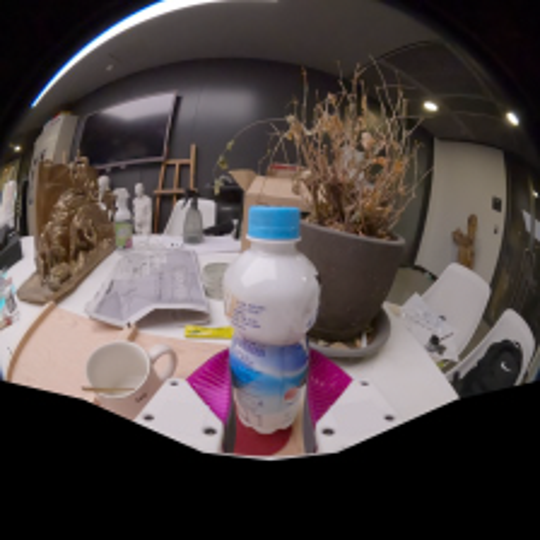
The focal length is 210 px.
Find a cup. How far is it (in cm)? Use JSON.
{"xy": [116, 365], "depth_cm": 18.3}
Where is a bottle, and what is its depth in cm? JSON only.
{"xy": [271, 292], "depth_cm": 9.9}
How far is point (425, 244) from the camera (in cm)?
308.8
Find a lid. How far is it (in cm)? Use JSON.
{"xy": [266, 222], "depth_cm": 10.3}
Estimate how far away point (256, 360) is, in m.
0.113
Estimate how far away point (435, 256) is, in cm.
291.8
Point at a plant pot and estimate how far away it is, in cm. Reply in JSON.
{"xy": [357, 273], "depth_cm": 27.1}
